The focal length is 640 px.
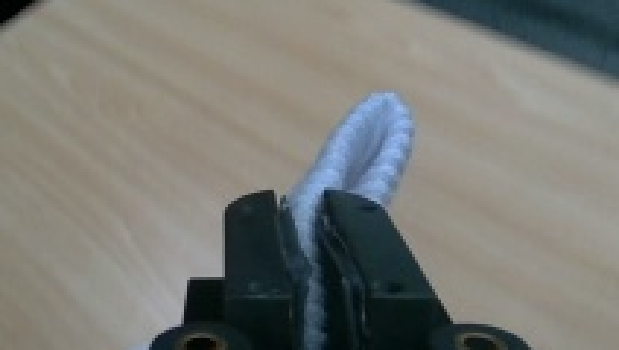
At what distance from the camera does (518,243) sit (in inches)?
13.98

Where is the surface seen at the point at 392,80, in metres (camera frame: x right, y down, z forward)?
(0.055, -0.063, 0.438)

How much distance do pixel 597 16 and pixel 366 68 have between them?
1104 mm

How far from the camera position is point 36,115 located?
17.44 inches

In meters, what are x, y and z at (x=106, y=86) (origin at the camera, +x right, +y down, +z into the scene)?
(-0.149, -0.065, 0.455)

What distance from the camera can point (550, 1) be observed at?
4.624 feet

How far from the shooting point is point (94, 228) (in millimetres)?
378

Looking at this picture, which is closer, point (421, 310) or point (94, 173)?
point (421, 310)

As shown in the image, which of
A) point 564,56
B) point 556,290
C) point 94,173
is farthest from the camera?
point 564,56

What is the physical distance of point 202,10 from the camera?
0.500 metres

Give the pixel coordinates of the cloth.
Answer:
(363,158)

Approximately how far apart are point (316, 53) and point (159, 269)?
0.641ft

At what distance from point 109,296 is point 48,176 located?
4.23 inches

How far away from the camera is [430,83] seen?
434 mm

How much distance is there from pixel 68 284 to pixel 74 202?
6.0 cm

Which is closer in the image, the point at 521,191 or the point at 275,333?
the point at 275,333

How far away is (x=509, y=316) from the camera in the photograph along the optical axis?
329 millimetres

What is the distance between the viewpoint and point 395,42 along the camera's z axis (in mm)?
461
